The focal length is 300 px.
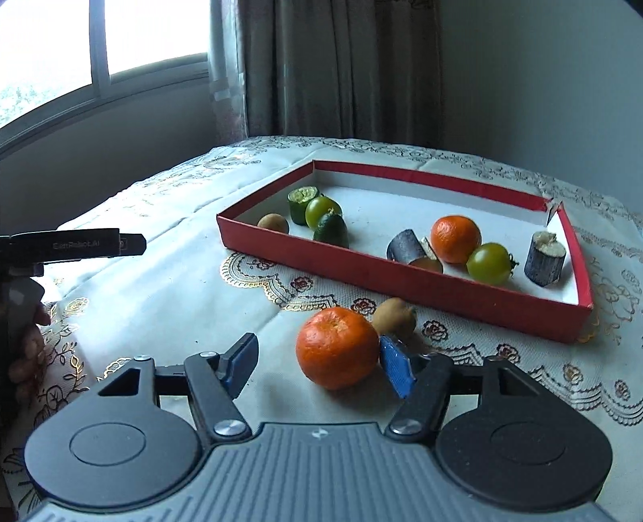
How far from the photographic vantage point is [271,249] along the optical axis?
244 millimetres

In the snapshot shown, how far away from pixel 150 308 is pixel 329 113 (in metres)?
0.834

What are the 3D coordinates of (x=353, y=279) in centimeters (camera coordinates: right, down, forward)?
(2.5, 0.8, 21.9)

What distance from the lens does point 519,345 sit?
162 mm

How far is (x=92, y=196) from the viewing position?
0.739m

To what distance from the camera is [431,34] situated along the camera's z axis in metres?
0.907

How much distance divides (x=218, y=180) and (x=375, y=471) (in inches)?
18.54

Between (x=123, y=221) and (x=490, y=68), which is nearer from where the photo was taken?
(x=123, y=221)

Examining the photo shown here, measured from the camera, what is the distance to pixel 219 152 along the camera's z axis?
0.640 m

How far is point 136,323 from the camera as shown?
0.652 feet

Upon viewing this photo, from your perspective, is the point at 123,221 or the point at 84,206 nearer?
the point at 123,221

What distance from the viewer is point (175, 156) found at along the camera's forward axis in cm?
83.6

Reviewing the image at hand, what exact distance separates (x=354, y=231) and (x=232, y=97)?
69.6cm

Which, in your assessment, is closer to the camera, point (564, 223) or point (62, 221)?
point (564, 223)

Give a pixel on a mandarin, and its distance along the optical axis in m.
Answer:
(338,347), 0.139 m

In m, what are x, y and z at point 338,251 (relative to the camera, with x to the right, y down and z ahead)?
(0.013, -0.011, 0.207)

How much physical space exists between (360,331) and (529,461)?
11.0cm

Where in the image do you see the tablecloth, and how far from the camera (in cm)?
[181,281], 24.1 cm

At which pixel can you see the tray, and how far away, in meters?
(402,277), 0.192 meters

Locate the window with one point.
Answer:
(101, 44)

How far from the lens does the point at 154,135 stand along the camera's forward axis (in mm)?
773
